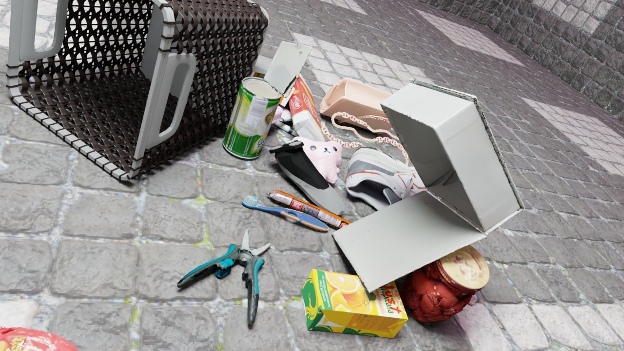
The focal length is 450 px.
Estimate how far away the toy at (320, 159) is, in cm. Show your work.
Edges: (295, 137), (335, 183)
True size parallel to the image plane: about 10.8 cm
Apparent size = sqrt((335 - 295)^2 + (183 - 137)^2) = 61 px
Distance from the camera = focal length * true size / apparent size = 450 * 10.8 / 61 = 79.7 cm
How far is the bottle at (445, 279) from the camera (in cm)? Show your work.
Edges: (404, 305), (487, 264)
True size parallel to the image plane: about 12.3 cm
Apparent size = sqrt((487 - 404)^2 + (305 - 264)^2) = 93 px
Distance from the camera = focal length * true size / apparent size = 450 * 12.3 / 93 = 59.5 cm
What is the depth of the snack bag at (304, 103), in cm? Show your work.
Edges: (299, 75), (318, 141)
True size parallel to the image plane: about 13.8 cm
Apparent size = sqrt((318 - 299)^2 + (141 - 75)^2) = 69 px
Distance from the camera = focal length * true size / apparent size = 450 * 13.8 / 69 = 90.0 cm
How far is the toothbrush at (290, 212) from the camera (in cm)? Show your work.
Edges: (242, 199), (328, 227)
True size parallel to the image plane: about 13.3 cm
Apparent size = sqrt((328 - 242)^2 + (227 - 199)^2) = 90 px
Distance from the camera = focal length * true size / apparent size = 450 * 13.3 / 90 = 66.5 cm
